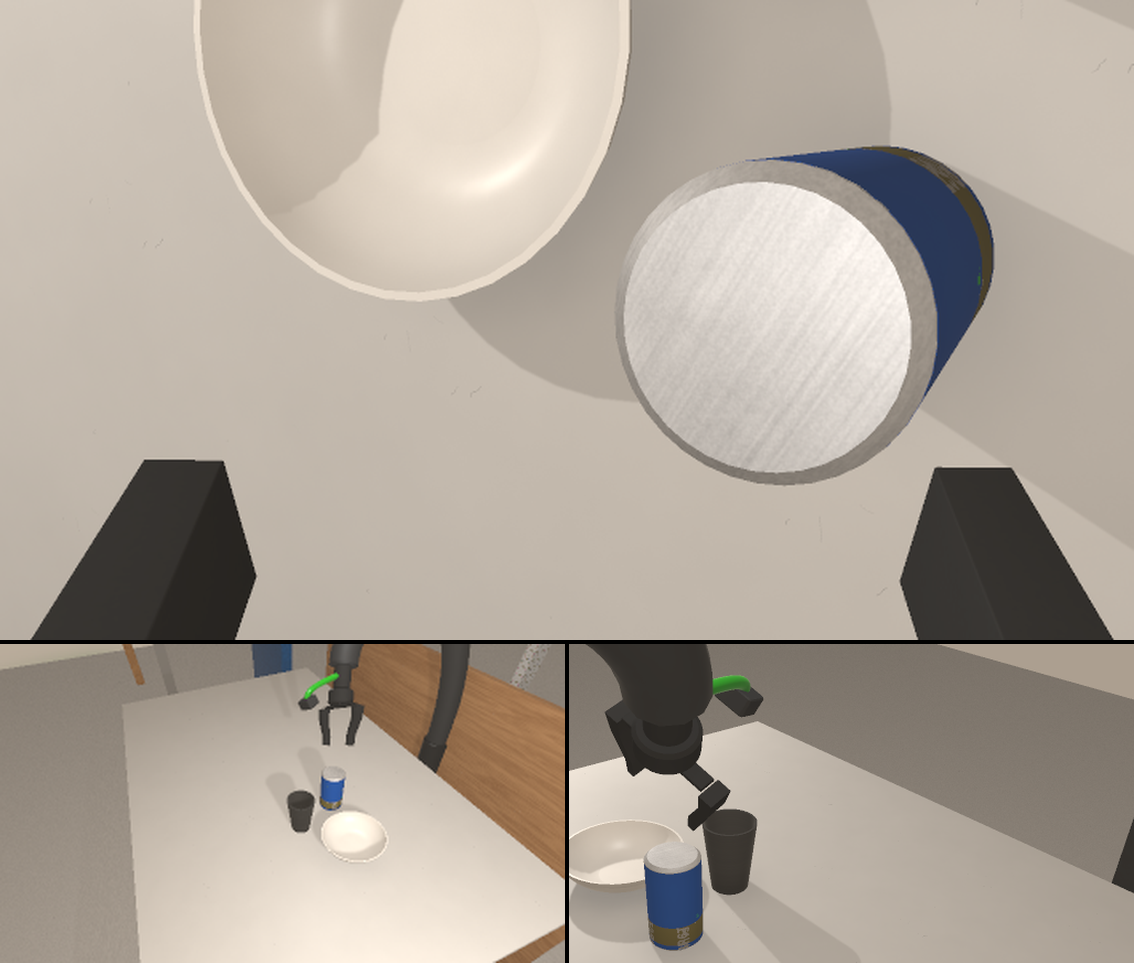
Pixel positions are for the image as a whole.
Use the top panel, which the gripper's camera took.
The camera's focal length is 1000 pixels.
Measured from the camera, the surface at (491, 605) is 39 centimeters away.
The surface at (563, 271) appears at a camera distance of 35 centimeters.
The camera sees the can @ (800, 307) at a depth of 19 centimeters.
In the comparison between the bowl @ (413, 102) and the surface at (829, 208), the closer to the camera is the surface at (829, 208).
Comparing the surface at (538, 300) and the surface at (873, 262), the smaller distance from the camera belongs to the surface at (873, 262).
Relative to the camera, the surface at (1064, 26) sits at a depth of 27 centimeters.
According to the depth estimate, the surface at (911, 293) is 18 centimeters from the camera.
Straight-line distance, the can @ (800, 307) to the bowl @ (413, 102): 22 centimeters.
